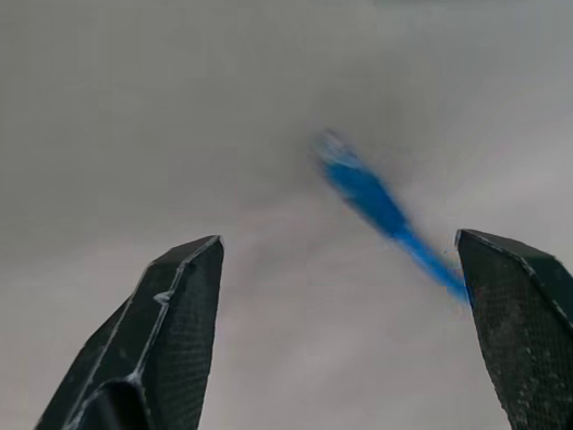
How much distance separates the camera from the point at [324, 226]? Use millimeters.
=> It's roughly 129 millimeters from the lens.
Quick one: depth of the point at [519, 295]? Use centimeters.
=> That's 7.2 centimeters.
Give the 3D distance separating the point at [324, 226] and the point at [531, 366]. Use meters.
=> Close to 0.069 meters.
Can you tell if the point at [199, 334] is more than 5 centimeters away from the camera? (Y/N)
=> Y
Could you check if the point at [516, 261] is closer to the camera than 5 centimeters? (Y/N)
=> N
